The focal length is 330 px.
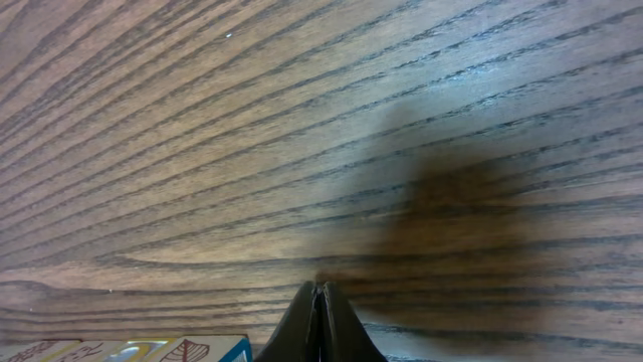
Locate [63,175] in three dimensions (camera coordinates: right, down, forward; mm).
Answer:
(-115, -2, 145)

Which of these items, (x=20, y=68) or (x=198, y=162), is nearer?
(x=198, y=162)

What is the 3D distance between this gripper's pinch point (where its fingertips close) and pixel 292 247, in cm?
2.0

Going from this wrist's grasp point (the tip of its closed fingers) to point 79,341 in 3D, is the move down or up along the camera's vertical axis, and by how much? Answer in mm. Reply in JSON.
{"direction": "down", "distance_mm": 40}

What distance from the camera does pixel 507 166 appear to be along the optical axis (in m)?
0.086

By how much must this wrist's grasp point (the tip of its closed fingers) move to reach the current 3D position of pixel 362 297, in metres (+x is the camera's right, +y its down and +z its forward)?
(0.014, 0.002, 0.007)

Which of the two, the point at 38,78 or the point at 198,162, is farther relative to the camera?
the point at 38,78

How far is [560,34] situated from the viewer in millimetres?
80

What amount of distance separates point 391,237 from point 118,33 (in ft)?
0.430

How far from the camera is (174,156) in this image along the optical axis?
0.123 m

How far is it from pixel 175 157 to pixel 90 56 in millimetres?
61

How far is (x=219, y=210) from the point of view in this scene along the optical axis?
0.386 ft

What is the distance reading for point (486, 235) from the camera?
89 millimetres

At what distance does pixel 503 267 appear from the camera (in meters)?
0.088

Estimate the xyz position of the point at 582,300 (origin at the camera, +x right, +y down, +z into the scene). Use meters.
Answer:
(0.067, 0.031, 0.082)

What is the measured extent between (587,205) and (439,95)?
0.046 meters

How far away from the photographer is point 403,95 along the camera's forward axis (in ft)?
0.308

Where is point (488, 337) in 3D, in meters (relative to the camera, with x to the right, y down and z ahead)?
(0.047, 0.044, 0.090)

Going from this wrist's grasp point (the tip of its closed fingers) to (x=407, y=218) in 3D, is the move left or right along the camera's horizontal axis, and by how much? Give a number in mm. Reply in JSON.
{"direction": "right", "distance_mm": 26}

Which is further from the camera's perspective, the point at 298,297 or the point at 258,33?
the point at 258,33

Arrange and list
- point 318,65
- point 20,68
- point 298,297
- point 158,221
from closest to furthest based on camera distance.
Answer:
point 298,297
point 318,65
point 158,221
point 20,68

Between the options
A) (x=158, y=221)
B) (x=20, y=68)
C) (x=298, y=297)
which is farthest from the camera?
(x=20, y=68)

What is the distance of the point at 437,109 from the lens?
9.1 centimetres

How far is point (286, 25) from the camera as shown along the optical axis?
0.105 metres

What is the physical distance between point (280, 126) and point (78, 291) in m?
0.124

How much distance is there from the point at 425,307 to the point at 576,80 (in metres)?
0.072
